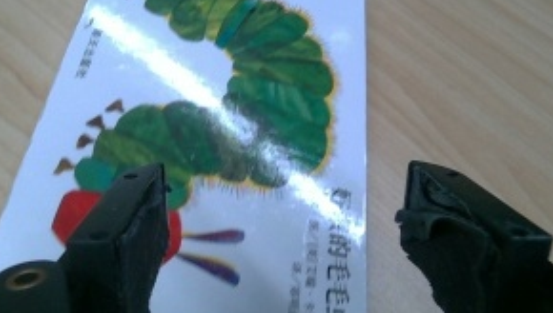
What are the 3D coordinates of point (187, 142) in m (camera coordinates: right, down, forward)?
(-0.035, -0.006, 0.162)

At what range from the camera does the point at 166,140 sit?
0.528 feet

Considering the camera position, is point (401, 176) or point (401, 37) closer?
point (401, 176)

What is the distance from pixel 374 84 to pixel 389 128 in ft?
0.082

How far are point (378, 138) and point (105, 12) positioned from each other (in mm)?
138

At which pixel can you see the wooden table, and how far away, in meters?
(515,46), 0.239 meters

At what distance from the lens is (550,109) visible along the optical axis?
8.69 inches

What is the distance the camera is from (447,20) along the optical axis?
0.238 metres

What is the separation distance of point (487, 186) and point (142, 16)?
6.90 inches

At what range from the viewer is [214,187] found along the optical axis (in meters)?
0.156

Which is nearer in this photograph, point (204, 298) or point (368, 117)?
point (204, 298)

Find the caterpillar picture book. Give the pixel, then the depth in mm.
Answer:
(216, 123), 169 mm

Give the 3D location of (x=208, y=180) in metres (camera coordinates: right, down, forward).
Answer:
(-0.026, 0.009, 0.157)

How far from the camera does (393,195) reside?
0.180 m

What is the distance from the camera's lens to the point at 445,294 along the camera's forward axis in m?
0.085

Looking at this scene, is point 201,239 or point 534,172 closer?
point 201,239

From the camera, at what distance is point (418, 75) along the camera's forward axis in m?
0.215

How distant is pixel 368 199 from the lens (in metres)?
0.177
